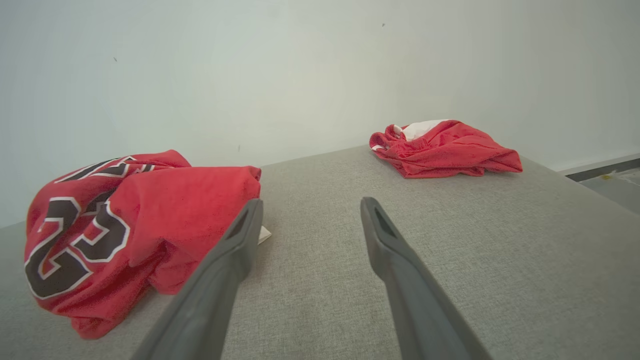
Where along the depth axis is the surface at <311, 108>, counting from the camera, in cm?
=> 58.8 centimeters
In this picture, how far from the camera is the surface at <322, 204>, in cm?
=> 30.3 centimeters
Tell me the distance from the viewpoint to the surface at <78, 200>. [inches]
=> 6.9 inches
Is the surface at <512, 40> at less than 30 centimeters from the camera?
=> nope
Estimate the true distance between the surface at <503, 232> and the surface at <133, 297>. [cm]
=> 33.8 centimeters
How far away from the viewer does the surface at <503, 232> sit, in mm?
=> 225 millimeters
